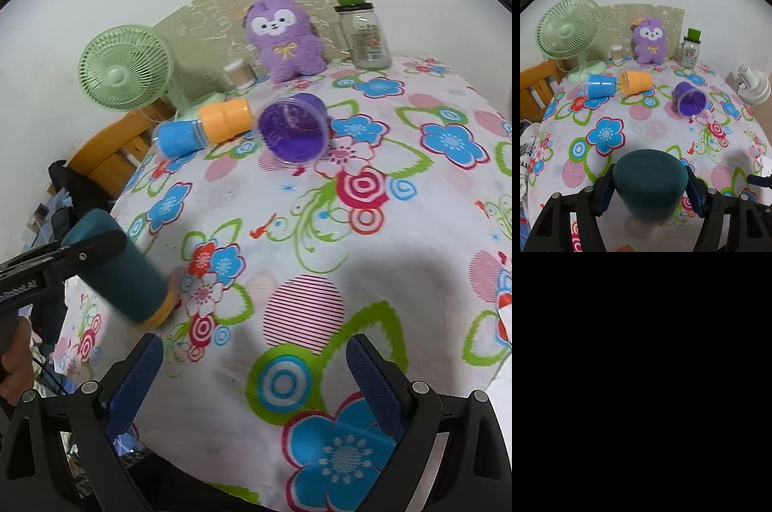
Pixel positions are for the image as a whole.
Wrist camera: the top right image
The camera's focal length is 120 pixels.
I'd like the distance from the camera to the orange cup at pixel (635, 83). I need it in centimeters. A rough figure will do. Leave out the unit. 28
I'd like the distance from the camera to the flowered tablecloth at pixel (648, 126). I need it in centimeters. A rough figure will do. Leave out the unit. 26
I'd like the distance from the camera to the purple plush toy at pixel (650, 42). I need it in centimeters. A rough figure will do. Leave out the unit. 39
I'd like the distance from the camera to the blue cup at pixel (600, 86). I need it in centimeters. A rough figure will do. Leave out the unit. 27
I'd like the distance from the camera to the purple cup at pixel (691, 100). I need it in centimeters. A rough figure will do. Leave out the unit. 30
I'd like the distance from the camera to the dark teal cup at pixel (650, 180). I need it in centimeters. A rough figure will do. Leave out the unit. 8
